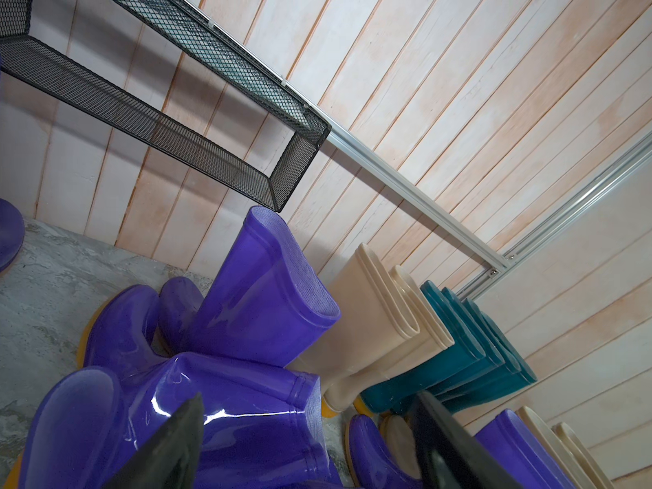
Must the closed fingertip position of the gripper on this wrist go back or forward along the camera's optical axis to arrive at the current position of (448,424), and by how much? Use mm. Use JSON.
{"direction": "back", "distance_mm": 17}

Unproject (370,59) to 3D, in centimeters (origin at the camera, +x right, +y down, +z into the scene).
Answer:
(7.0, -28.0, 45.5)

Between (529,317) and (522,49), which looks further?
(529,317)

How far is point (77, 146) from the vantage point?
0.390 metres

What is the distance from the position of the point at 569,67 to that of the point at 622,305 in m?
0.486

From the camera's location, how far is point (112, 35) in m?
0.342

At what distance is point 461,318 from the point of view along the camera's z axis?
549 mm

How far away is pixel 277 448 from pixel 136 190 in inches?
16.98

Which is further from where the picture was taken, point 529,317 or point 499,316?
point 499,316

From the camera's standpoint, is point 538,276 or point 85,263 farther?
point 538,276

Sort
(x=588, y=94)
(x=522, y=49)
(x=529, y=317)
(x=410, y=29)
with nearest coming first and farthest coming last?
(x=410, y=29)
(x=522, y=49)
(x=588, y=94)
(x=529, y=317)

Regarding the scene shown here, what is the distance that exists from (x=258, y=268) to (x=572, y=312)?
79.0 cm

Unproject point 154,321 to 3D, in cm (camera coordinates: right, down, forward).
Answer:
(-23.9, 10.0, 36.3)

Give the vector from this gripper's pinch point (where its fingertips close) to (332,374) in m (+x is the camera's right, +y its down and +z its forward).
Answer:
(0.015, 0.138, 0.332)

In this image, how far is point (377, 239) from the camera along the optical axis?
0.673 meters

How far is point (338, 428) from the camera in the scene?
1.634ft

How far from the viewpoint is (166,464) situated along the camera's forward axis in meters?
0.065

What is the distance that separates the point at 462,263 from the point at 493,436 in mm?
507

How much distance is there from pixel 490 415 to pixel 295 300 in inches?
30.56

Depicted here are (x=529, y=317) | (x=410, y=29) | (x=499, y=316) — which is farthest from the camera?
(x=499, y=316)

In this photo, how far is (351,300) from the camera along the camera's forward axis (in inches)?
16.63

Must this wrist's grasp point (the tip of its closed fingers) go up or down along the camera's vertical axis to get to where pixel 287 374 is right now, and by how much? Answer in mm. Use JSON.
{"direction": "down", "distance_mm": 72}

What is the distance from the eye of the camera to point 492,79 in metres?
0.531

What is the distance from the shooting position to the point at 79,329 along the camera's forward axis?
34.6cm

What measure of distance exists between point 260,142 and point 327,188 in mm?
159

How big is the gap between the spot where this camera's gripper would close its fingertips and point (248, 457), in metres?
0.199

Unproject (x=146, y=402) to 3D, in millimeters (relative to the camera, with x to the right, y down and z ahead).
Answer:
(-155, 127, 222)
